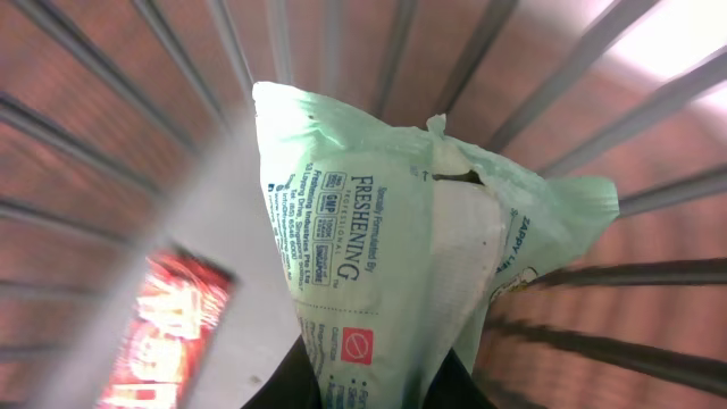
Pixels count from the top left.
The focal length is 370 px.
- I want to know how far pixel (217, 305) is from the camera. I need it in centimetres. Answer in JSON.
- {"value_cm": 23.5}
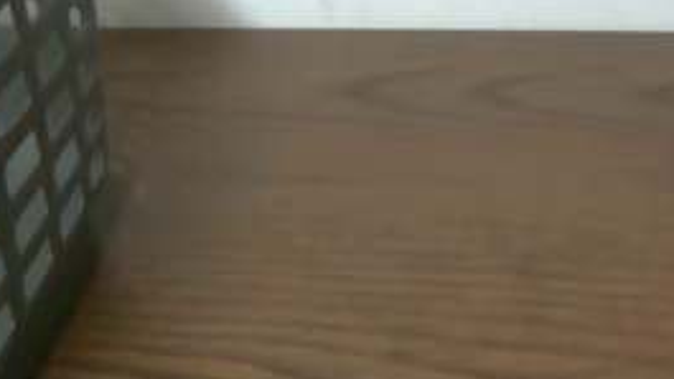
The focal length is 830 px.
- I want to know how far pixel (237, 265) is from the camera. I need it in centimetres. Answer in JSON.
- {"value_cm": 38.9}
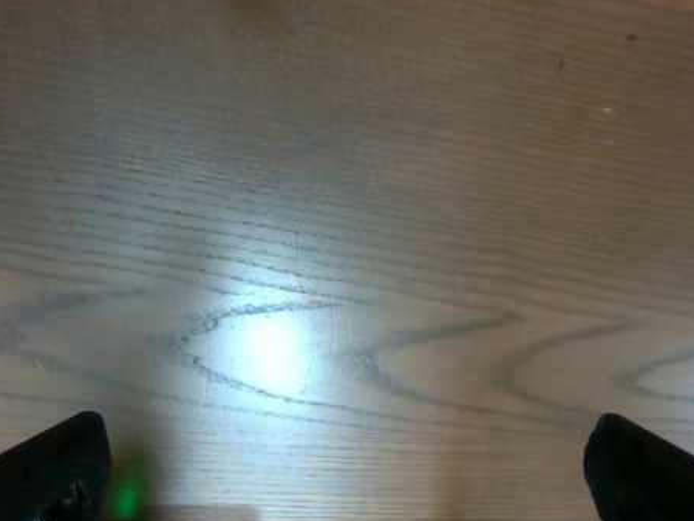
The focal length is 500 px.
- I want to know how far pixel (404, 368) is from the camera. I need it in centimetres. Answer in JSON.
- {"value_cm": 31.6}
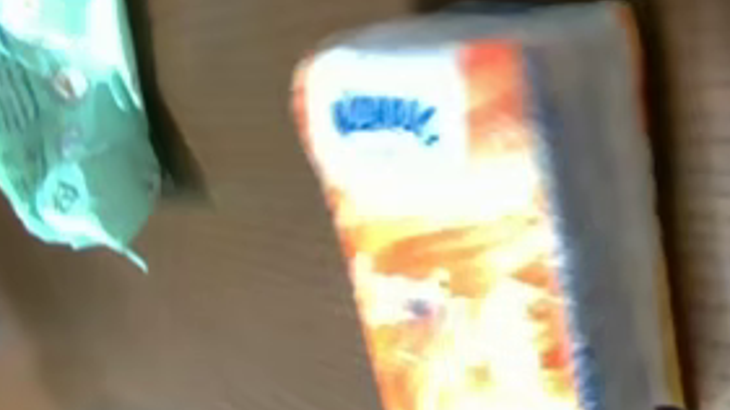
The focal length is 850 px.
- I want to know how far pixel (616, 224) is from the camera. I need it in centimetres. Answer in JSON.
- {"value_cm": 11.5}
